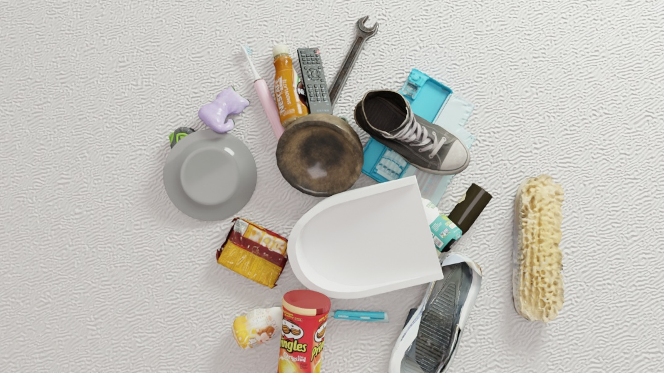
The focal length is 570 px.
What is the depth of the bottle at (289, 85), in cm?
112.2
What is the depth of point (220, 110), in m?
1.101
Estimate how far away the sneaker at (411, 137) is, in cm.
103.5
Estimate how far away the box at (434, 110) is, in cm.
110.8
